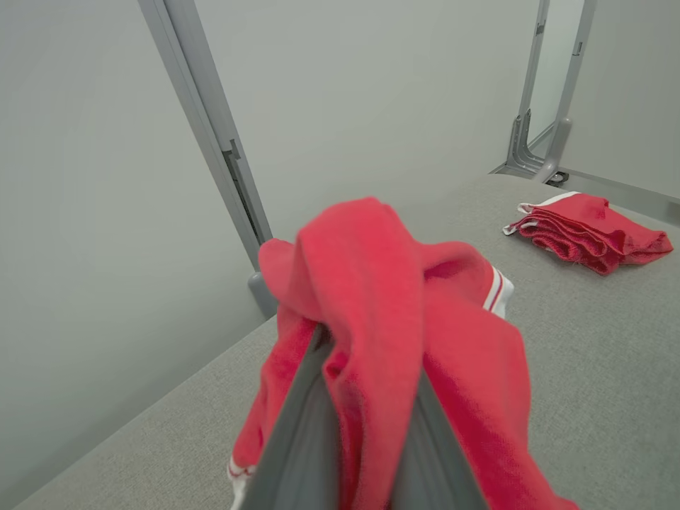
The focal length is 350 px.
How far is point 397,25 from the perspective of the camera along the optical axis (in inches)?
26.45

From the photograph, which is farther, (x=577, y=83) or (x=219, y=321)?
(x=577, y=83)

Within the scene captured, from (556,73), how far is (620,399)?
1066mm

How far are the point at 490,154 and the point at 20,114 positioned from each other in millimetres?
1169

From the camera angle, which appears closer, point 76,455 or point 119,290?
point 119,290

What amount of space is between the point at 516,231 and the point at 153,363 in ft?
2.167

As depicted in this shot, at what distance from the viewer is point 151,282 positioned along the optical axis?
0.585 meters

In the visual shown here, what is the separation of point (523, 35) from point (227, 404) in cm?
118.2

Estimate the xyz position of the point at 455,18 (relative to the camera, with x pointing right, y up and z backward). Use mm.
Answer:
(265, 542, -759)

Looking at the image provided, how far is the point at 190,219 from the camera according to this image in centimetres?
58.2

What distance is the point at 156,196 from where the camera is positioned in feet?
1.739

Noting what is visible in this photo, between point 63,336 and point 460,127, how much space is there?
99.6 cm

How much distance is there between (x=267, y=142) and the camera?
2.036 feet

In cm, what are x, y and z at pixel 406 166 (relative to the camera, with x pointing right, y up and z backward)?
(17.4, 22.9, -89.8)

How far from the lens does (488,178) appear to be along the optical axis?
2.195 ft

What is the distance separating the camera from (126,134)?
0.469 m

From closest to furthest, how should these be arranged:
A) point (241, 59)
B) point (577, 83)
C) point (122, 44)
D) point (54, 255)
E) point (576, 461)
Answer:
point (576, 461) → point (122, 44) → point (54, 255) → point (241, 59) → point (577, 83)

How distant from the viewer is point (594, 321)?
370mm

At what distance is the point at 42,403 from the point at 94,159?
1.265ft

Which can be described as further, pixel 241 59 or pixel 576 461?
pixel 241 59

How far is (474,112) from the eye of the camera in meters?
0.976

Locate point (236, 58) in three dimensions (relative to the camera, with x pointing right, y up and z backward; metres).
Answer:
(-0.154, 0.294, -0.524)

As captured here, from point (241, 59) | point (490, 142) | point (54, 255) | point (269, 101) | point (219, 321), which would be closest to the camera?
point (54, 255)
